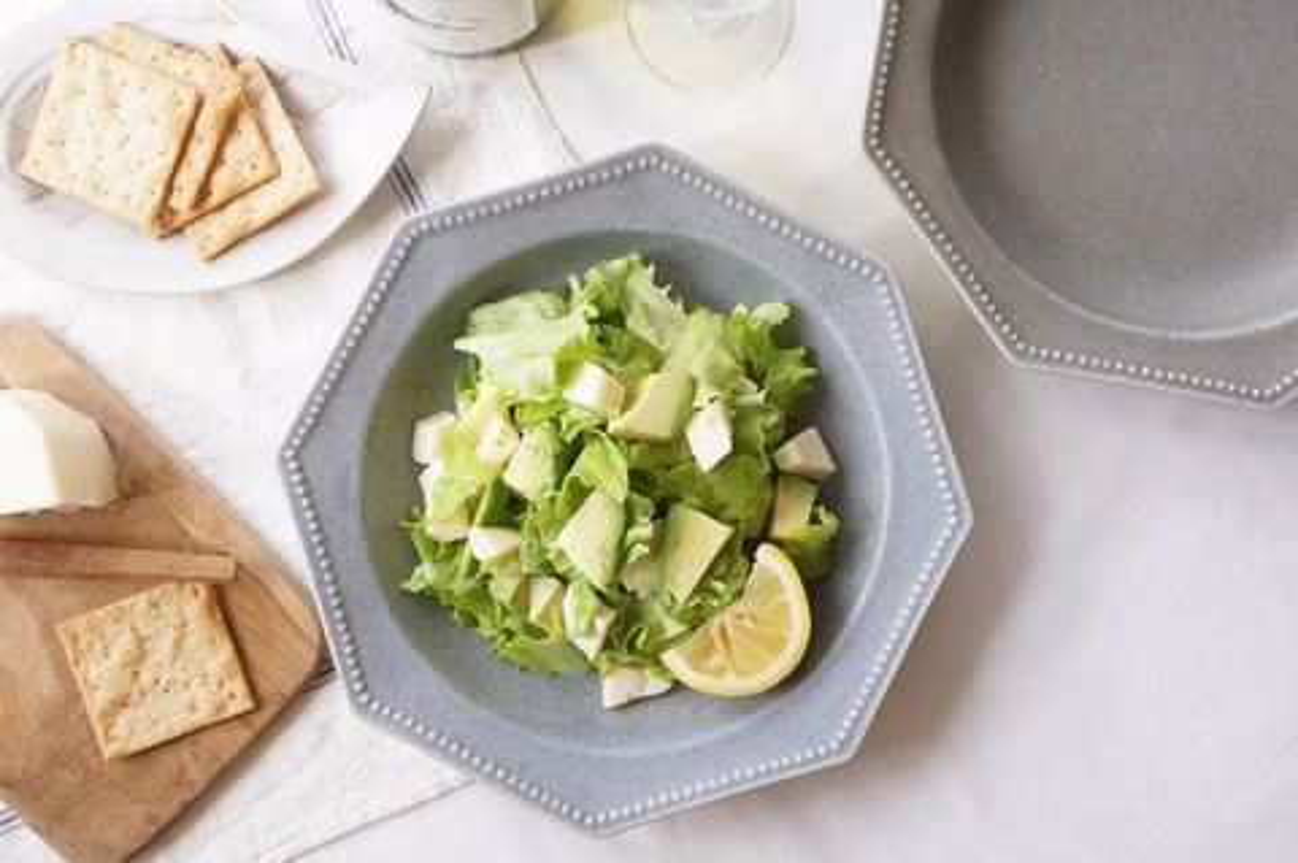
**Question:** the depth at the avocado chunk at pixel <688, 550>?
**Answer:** 54 centimetres

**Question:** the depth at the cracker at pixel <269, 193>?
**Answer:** 59 centimetres

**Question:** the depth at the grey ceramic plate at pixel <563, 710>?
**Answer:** 57 centimetres

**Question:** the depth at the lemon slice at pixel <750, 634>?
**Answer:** 55 centimetres

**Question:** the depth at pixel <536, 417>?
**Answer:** 55 centimetres

